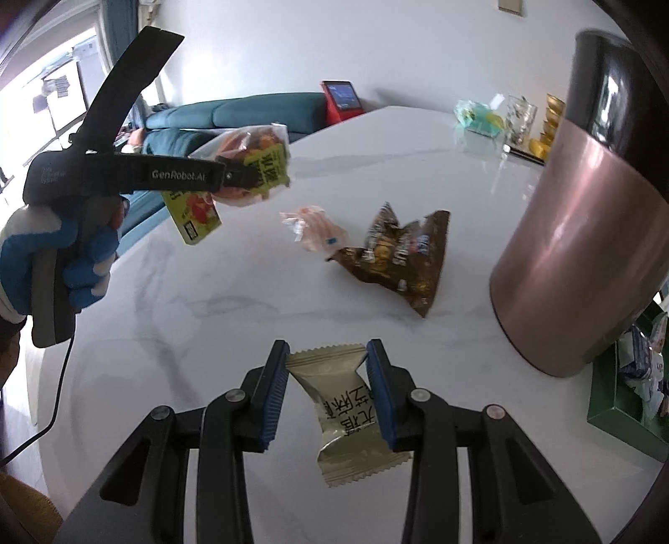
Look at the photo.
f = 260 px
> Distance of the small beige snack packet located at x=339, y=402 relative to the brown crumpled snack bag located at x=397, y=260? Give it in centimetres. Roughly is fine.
Looks like 12 centimeters.
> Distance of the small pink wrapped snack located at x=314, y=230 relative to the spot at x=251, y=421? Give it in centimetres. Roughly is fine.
Looks like 19 centimeters.
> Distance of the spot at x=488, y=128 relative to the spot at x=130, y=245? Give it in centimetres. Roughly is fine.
Looks like 144 centimeters.
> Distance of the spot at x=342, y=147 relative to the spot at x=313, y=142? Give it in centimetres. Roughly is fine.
Looks like 6 centimeters.
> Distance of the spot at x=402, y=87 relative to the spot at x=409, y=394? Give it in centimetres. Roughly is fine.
Looks like 105 centimeters.
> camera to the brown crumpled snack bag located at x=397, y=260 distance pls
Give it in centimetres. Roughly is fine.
The camera is 18 centimeters from the brown crumpled snack bag located at x=397, y=260.
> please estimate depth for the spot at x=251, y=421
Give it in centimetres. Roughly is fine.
Roughly 7 centimeters from the viewpoint.
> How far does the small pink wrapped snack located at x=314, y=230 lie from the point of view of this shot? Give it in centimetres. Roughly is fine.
23 centimeters.
